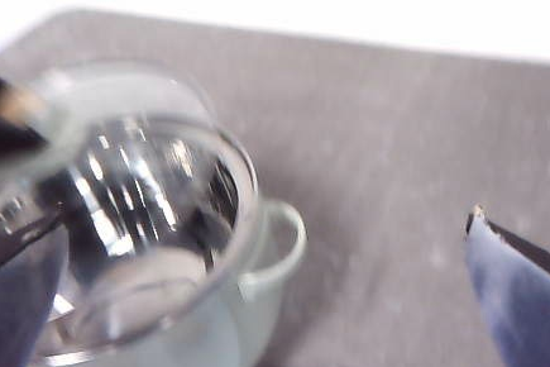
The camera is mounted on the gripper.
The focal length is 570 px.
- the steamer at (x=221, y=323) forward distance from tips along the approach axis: 19.4 cm
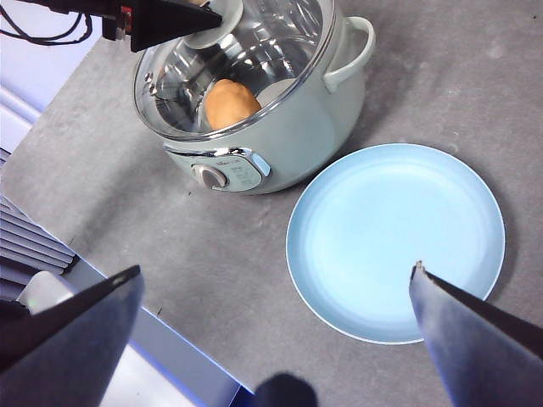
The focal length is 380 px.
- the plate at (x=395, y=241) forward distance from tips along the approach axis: 22.6 cm
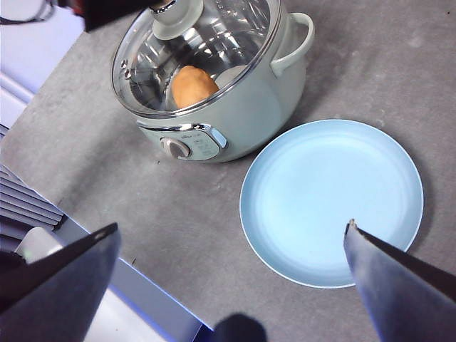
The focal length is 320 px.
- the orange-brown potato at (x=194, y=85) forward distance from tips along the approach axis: 30.7 cm
